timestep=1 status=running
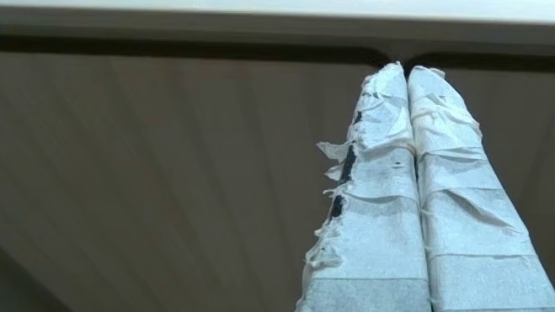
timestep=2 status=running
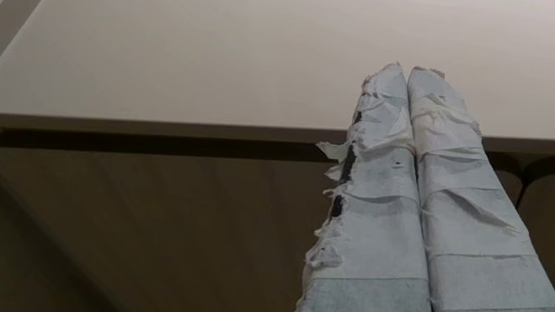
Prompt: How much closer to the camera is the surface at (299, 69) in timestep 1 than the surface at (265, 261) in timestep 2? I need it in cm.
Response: 18.5 cm

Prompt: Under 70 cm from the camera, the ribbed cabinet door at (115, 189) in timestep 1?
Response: yes

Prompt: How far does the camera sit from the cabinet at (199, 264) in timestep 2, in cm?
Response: around 52.1 cm

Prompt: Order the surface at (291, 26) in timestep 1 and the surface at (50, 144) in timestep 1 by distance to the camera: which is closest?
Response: the surface at (291, 26) in timestep 1

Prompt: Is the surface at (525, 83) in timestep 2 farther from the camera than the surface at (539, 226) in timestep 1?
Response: no

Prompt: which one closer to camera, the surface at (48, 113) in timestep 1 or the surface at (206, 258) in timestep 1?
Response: the surface at (48, 113) in timestep 1

